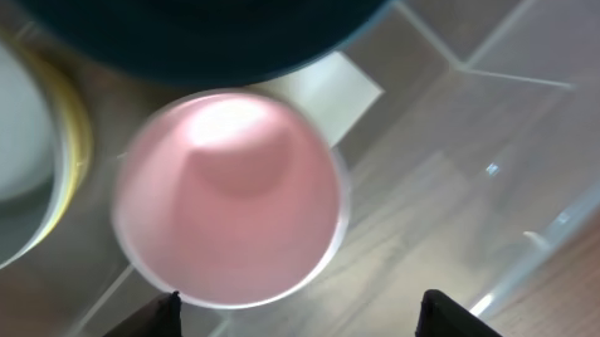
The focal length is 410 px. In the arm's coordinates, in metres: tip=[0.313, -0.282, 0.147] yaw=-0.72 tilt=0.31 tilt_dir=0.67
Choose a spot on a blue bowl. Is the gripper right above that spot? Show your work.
Blue bowl: at (205, 14)
Going straight down, the gripper lands at: (276, 201)
Offset right in the picture ≈ -0.035 m
Offset up in the picture ≈ 0.092 m
Picture right, in the arm's axes = (cos(yaw), sin(yaw)) = (cos(-0.72), sin(-0.72)) = (0.752, -0.659)
Picture up, in the arm's axes = (-sin(yaw), cos(yaw)) = (0.659, 0.752)
Move = offset right * picture right + offset up * picture up = -0.035 * (0.752, -0.659) + 0.092 * (0.659, 0.752) = (0.034, 0.092) m
New position = tip + move = (0.313, -0.282) + (0.034, 0.092) = (0.347, -0.190) m
Length of the move = sqrt(0.034^2 + 0.092^2) = 0.098 m
Lined up (within 0.02 m)? 0.098 >= 0.02, so no
